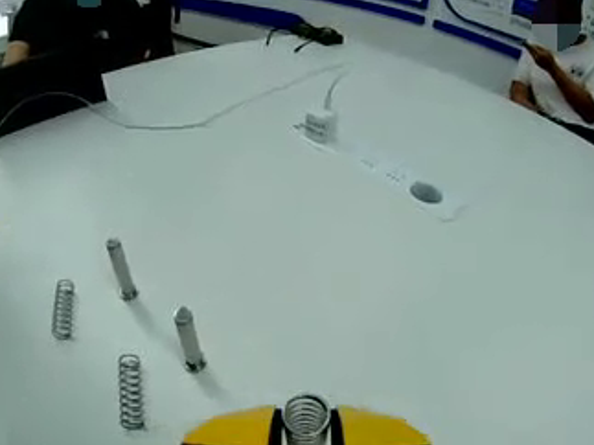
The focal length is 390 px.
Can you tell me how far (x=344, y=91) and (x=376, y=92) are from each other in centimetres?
6.5

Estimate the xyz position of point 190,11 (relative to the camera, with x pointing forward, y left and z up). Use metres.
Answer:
(3.563, 1.140, 2.226)

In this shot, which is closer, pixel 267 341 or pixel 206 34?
pixel 267 341

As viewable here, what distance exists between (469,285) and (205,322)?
0.772 feet

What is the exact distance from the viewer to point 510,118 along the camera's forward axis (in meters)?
0.71

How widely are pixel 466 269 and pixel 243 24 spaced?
3311 millimetres

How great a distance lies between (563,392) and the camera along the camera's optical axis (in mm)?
239

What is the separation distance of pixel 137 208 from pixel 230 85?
0.38 m

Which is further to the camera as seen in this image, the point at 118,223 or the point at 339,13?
the point at 339,13

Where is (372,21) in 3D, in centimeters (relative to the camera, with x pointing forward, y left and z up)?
(219.5, -47.1, 128.2)

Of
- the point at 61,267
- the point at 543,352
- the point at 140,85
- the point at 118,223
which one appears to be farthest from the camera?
the point at 140,85

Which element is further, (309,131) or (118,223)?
(309,131)

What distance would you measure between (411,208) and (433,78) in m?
0.59

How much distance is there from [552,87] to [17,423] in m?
1.80

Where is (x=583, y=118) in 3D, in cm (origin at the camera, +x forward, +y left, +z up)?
(118.6, -113.0, 41.7)

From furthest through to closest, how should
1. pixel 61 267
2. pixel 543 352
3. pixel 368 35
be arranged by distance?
pixel 368 35 → pixel 61 267 → pixel 543 352

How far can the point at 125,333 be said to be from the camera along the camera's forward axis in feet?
0.87

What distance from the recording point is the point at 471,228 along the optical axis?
398mm

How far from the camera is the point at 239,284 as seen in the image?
0.31 metres

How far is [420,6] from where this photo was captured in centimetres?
191.5

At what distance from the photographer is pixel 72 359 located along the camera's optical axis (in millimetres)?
239

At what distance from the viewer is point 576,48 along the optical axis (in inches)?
45.45

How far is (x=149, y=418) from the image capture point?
0.706 feet
